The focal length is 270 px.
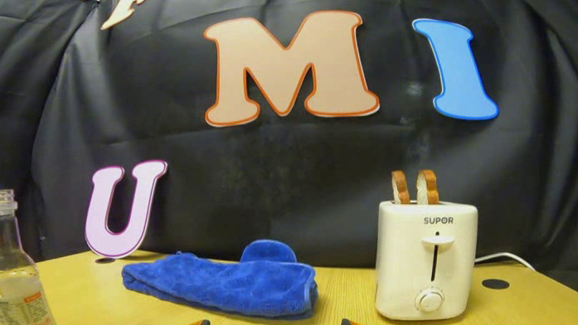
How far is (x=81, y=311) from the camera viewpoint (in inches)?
9.68

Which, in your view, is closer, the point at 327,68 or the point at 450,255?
the point at 450,255

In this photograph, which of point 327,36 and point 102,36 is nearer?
point 327,36

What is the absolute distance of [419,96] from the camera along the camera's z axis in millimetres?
508

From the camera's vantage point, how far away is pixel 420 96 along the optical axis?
1.666 ft

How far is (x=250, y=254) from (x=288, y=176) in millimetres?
203

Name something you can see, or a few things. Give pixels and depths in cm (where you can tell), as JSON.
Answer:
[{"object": "folded blue towel", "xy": [226, 286], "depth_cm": 34.3}, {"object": "water bottle", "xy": [15, 294]}, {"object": "white toaster", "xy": [425, 261], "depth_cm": 26.7}]

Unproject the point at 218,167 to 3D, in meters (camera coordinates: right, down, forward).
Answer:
(-0.161, 0.009, 0.597)

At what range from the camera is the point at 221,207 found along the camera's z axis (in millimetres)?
596

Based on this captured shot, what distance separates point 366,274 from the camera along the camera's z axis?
1.582 ft

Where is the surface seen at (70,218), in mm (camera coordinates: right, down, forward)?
(-706, 163, 629)

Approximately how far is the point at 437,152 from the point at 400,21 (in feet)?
1.182

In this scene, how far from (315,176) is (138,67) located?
61.8 cm

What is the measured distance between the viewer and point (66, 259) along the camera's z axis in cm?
48.5

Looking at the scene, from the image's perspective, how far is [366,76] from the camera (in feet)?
1.714

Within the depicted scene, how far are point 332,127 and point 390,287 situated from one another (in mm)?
364

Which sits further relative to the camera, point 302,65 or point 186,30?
point 186,30

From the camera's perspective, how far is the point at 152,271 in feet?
1.245
